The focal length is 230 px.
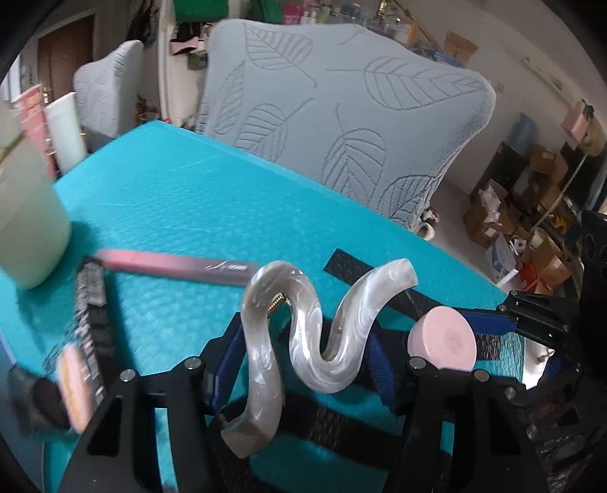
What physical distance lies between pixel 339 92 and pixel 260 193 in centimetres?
18.2

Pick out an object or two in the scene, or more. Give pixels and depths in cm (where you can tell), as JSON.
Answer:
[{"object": "flat pink-to-grey stick", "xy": [174, 265], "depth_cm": 13.8}, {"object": "pink compact", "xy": [442, 337], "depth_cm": 11.5}, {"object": "pearly white wavy hair clip", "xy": [303, 341], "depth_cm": 9.7}, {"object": "black barcoded box", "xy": [91, 300]}, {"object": "teal bubble mat", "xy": [189, 197], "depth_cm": 19.4}]

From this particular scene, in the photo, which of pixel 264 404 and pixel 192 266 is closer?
pixel 264 404

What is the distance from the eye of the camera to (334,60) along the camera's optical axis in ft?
0.772

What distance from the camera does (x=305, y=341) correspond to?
96mm

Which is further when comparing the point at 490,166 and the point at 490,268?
the point at 490,166

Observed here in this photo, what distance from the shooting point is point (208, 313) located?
5.33 inches

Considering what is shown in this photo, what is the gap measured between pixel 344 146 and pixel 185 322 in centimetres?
26.0

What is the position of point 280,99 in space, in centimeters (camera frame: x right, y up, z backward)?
(-3.0, 22.3, -27.6)

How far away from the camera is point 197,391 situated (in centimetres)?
6.2

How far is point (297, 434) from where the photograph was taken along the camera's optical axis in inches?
3.93

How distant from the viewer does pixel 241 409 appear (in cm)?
10.4

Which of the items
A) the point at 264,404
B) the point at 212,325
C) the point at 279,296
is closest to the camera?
the point at 264,404

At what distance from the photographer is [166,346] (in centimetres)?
11.6

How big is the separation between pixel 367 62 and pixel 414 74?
0.218 feet

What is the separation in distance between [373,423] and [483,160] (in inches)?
101.00

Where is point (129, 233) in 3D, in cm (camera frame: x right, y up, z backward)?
(-14.9, 2.0, -16.0)

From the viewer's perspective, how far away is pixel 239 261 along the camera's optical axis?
0.149 meters
